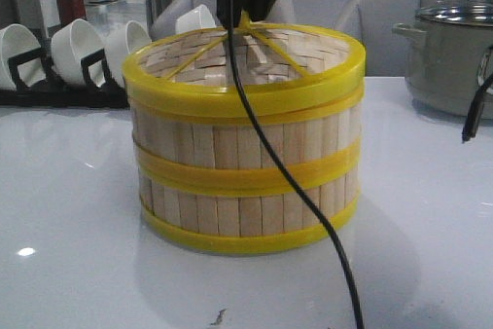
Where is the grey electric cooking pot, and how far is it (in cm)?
(456, 44), 65.9 cm
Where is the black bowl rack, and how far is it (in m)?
(37, 84), 0.844 m
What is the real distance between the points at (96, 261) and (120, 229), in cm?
5.0
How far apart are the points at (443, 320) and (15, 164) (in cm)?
51.4
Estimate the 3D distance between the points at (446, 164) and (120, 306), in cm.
40.3
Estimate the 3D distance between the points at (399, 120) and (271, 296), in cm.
44.2
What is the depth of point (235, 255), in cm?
40.0
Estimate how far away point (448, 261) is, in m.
0.40
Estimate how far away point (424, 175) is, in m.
0.55
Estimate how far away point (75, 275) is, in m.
0.38
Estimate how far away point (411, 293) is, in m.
0.36
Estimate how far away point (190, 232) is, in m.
0.40
